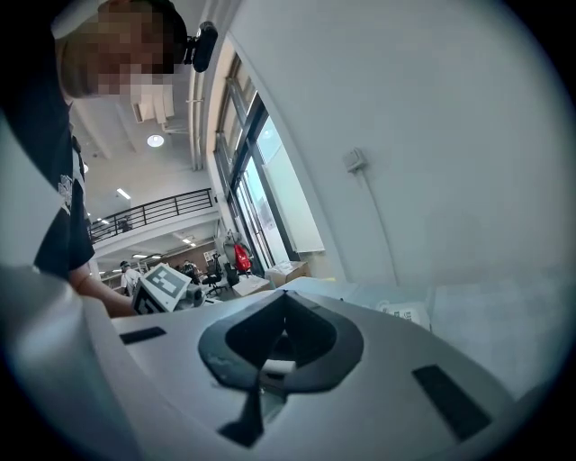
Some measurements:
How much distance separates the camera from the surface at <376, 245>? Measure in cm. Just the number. 55.6
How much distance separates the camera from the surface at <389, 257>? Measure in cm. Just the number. 51.5
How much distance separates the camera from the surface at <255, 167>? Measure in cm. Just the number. 196.3
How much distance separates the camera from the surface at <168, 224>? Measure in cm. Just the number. 360.4
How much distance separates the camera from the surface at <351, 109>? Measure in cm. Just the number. 44.1
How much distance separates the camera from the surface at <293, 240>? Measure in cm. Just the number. 176.0
